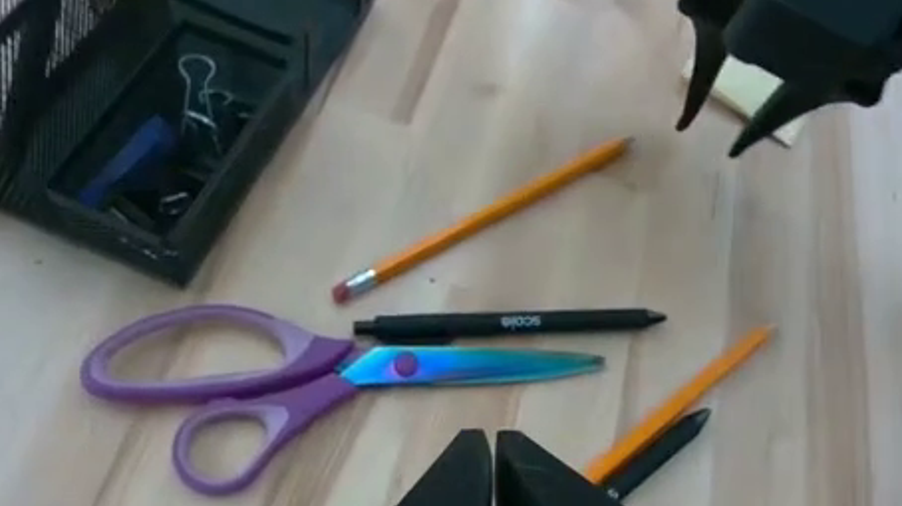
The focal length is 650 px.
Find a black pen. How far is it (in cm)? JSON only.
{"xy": [511, 324], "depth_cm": 28.2}
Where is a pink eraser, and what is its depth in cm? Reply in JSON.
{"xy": [342, 292], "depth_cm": 27.7}
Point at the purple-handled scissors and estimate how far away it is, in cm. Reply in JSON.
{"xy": [291, 370], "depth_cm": 25.3}
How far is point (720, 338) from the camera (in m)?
0.308
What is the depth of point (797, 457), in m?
0.291
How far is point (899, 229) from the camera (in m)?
0.360
